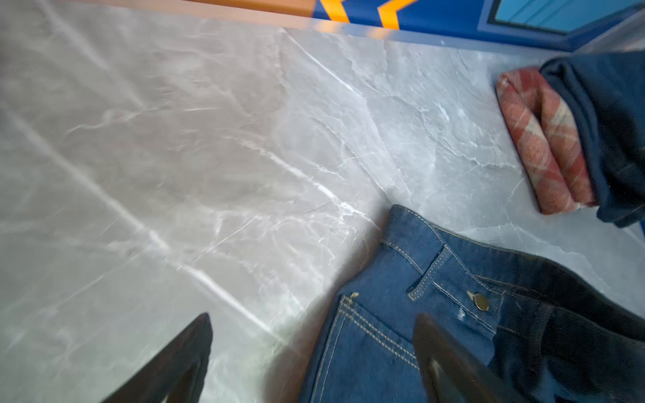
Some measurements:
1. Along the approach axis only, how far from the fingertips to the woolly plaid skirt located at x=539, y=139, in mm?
248mm.
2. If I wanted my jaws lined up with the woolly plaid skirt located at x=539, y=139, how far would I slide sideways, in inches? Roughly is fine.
12in to the right.
